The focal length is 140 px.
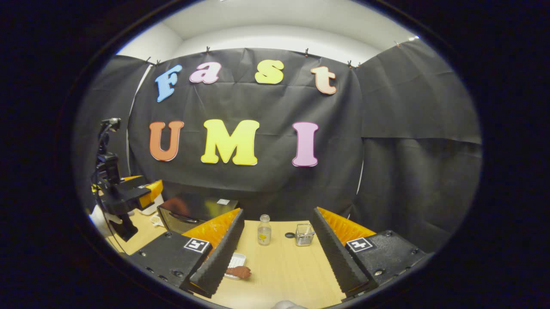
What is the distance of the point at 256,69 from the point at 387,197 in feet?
4.114

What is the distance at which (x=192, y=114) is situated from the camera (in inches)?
29.02

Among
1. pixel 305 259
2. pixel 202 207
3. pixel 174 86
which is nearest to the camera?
pixel 305 259

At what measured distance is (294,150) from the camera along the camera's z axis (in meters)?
0.821

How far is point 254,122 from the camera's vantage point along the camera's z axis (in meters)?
0.804

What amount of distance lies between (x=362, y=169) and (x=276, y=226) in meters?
0.732

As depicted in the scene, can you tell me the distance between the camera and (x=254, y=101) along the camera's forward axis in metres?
0.793

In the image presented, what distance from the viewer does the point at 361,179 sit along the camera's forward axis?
83.7 cm

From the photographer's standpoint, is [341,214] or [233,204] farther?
[341,214]

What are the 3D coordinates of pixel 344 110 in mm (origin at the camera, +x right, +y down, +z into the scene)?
(495, -382, 848)

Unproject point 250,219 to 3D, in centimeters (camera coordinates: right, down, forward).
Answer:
(-16.5, 46.2, 82.2)

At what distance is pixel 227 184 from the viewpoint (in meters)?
0.799

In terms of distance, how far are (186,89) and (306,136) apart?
91.0cm

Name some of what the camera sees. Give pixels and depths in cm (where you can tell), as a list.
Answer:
- oven (193,214): 43.8 cm
- table (283,266)
- small white tray (237,259): 38.9 cm
- wire basket (304,235)
- small bottle (264,230): 49.8 cm

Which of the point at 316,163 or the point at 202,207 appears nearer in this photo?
the point at 202,207

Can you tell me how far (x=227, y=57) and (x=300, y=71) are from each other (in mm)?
576

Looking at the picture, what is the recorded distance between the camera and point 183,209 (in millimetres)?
452

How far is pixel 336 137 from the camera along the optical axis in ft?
2.786
